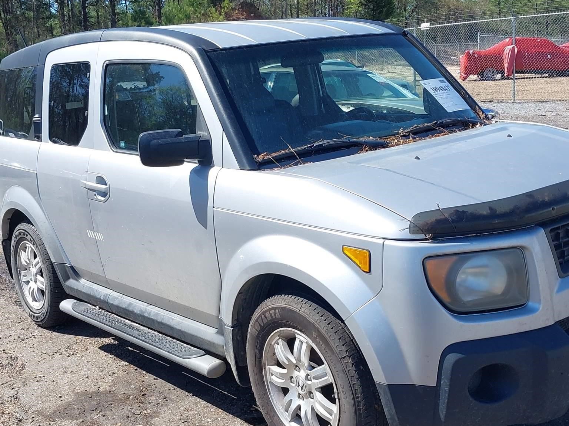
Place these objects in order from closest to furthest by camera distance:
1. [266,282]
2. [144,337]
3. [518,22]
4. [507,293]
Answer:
[507,293] → [266,282] → [144,337] → [518,22]

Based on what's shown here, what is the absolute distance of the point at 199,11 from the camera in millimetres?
53298

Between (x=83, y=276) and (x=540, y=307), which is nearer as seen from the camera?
(x=540, y=307)

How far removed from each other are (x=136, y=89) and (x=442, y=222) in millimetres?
2263

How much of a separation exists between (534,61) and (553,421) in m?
29.3

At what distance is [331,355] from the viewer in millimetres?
3285

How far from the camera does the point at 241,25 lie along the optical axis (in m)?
4.69

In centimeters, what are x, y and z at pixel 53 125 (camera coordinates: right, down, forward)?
(-159, -60, 525)

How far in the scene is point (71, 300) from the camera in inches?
210

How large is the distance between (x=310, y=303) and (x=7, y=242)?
3.68m

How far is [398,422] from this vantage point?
3118 millimetres

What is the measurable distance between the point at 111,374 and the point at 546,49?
29.4 m

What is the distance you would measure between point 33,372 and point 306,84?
2.69 metres

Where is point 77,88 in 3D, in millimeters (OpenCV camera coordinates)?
(-1357, -815, 5007)

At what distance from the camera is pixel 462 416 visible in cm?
307

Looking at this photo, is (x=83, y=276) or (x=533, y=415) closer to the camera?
(x=533, y=415)

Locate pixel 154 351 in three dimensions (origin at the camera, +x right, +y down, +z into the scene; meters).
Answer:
(-0.74, 0.79, 4.35)

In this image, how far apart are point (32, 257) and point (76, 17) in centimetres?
6465

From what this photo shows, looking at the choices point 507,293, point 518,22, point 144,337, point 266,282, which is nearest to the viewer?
point 507,293

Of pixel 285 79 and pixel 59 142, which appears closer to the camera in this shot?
pixel 285 79

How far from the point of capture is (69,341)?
5667mm

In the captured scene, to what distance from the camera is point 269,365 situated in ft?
12.1

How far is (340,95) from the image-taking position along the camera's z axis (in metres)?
4.41
